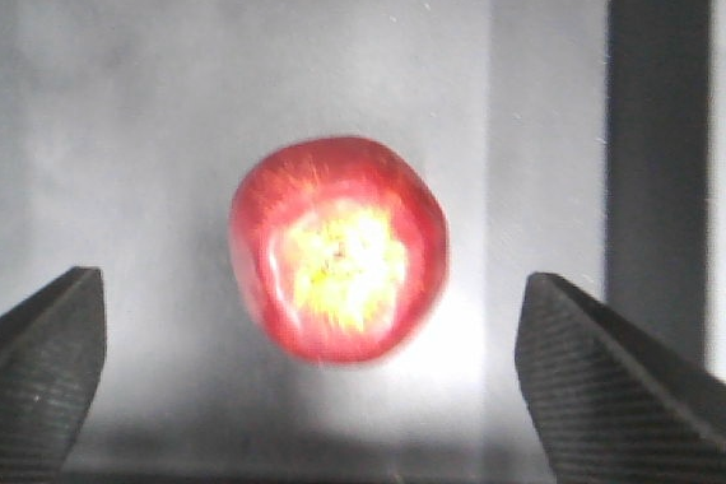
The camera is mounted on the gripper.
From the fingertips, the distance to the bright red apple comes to 6.1 centimeters.
